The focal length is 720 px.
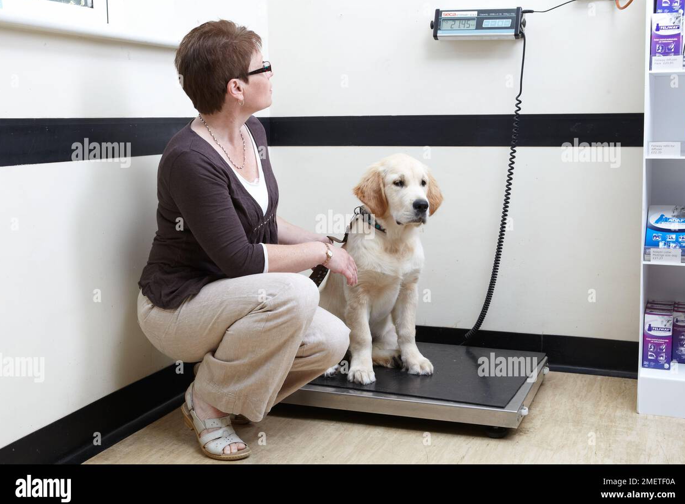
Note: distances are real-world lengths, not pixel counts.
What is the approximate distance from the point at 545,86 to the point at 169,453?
6.28ft

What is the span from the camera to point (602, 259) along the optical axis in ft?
9.19

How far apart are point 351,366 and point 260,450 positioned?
457mm

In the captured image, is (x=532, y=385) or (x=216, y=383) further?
(x=532, y=385)

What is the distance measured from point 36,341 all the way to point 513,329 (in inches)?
73.2

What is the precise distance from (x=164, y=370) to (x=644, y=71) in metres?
1.97

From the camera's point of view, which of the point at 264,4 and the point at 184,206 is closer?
the point at 184,206

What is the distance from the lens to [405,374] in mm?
2485

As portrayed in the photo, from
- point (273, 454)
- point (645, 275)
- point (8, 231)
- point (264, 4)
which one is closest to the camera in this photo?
point (8, 231)

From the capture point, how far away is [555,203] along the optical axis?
283cm

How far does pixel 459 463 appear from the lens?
6.77 ft

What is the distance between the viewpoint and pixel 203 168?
1.94 metres

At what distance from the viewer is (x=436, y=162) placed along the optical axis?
2.96 meters

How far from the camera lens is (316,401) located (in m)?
2.37

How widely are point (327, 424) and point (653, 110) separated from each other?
165 centimetres

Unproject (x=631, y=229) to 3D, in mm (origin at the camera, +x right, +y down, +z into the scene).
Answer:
(1109, -85, 2744)

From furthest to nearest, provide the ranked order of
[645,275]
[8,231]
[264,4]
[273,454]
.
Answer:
[264,4]
[645,275]
[273,454]
[8,231]

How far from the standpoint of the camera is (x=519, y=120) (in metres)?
2.83

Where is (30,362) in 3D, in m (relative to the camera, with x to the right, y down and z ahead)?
(-0.82, 0.29, 1.88)

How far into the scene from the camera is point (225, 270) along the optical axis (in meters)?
1.99

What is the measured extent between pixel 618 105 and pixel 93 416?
2138 mm

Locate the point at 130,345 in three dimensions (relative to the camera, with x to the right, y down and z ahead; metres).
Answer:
(-0.68, 0.30, 2.28)

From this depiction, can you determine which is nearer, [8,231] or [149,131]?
[8,231]
